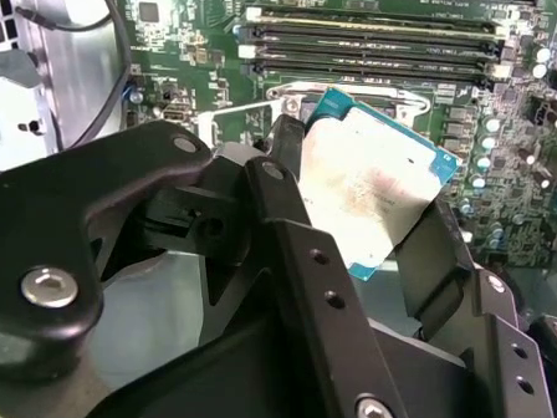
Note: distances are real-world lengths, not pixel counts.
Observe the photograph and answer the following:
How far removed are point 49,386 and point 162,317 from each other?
9.70 inches

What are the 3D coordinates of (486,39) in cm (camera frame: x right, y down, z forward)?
(12.2, -9.9, 27.8)

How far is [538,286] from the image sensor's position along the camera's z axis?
1.042ft

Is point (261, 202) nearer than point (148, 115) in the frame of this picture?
Yes

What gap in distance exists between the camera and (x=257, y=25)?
285mm

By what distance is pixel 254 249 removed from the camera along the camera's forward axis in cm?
9.9

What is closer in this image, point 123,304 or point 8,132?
point 8,132

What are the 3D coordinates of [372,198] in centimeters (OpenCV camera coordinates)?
(2.9, -0.3, 14.8)

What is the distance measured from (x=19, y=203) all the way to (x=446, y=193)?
29.8 cm

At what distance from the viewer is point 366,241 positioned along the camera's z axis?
0.158 metres

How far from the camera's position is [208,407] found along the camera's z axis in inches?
2.54

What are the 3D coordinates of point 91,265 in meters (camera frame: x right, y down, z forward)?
(-0.027, 0.008, 0.074)

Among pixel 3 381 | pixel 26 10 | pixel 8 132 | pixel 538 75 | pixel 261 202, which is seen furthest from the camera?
pixel 26 10

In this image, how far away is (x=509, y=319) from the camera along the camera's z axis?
10.7 cm

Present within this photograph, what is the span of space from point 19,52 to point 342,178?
211 mm

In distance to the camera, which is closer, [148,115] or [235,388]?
[235,388]

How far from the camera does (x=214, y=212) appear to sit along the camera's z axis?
10.9 centimetres

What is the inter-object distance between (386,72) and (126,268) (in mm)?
237

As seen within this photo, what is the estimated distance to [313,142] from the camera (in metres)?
0.140

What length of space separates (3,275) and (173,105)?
268mm

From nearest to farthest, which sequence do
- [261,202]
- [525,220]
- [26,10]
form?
[261,202]
[26,10]
[525,220]

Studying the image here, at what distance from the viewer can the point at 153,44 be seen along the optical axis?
30.6cm

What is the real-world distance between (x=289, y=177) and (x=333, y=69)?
0.656 ft
